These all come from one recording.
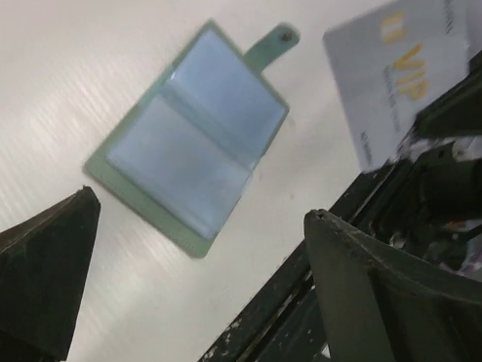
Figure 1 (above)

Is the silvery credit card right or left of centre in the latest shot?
right
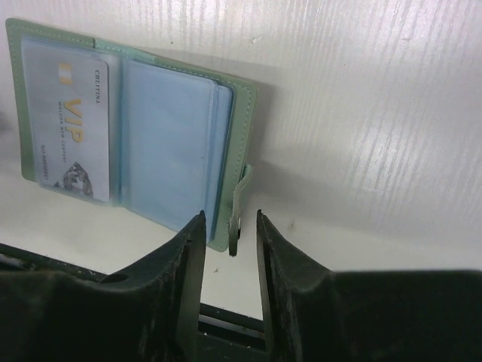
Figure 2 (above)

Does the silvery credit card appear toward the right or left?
left
